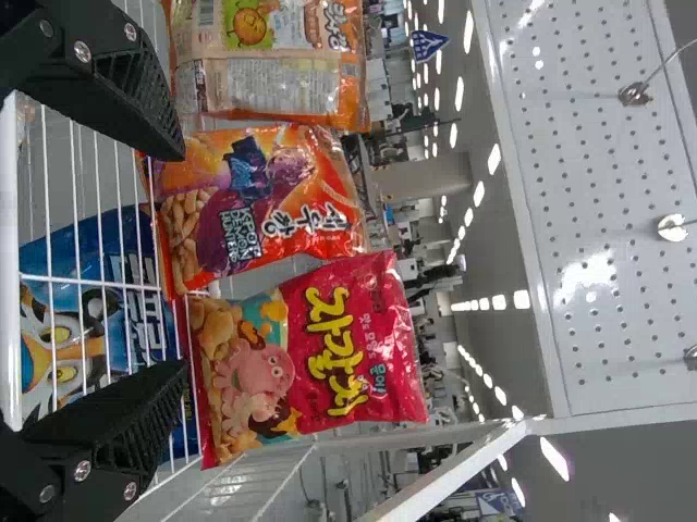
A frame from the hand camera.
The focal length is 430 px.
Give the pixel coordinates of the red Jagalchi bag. 328,360
